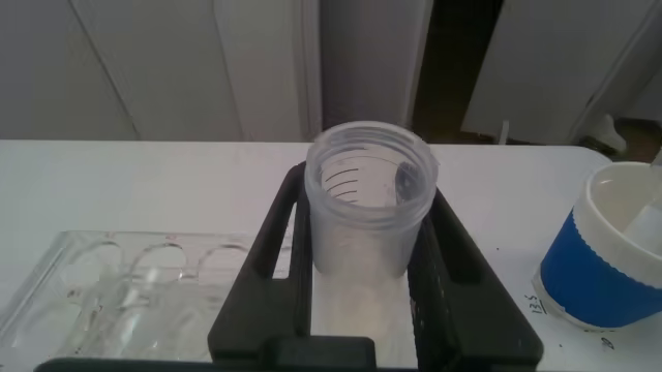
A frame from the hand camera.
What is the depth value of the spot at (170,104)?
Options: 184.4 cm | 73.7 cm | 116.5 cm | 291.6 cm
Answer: 116.5 cm
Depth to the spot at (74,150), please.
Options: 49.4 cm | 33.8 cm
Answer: 33.8 cm
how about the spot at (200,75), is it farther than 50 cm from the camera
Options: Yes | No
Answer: Yes
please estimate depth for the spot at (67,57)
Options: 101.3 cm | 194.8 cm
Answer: 101.3 cm
